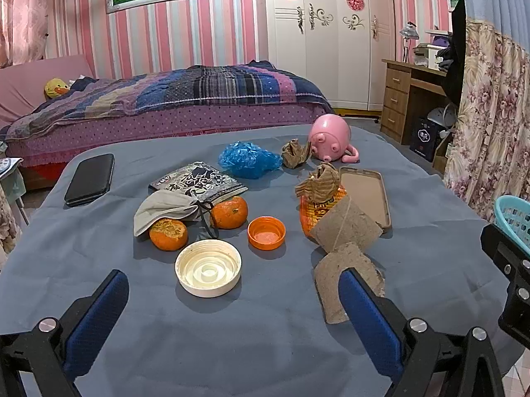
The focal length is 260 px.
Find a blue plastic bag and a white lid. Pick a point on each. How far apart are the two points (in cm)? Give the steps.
Blue plastic bag: pixel (244, 160), depth ≈ 37.9 cm
White lid: pixel (207, 268), depth ≈ 23.8 cm
Offset across the image ≈ 13.2 cm
Depth offset = 37.9 − 23.8 = 14.1 cm
Distance = √(offset across the image² + depth offset²) = √(13.2² + 14.1²) = 19.3 cm
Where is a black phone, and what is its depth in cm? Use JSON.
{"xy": [92, 177], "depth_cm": 40.6}
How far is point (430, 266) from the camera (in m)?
0.216
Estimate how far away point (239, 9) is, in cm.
248.6
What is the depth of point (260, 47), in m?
2.726
